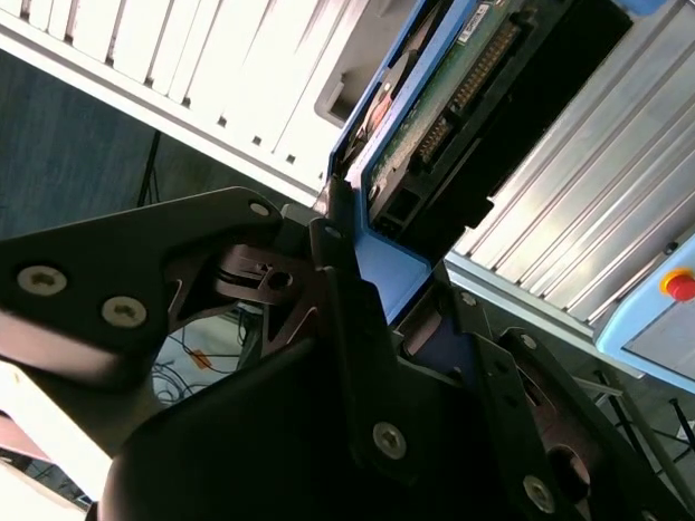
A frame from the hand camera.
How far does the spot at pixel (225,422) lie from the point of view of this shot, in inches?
Around 2.5 in.
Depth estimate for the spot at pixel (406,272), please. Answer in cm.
Its depth is about 13.2 cm.
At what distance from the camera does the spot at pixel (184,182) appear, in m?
1.368 m from the camera.
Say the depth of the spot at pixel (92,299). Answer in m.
About 0.069 m from the camera.
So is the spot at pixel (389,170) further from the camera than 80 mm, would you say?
Yes.
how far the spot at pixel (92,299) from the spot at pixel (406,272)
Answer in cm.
Estimated: 8.5 cm.
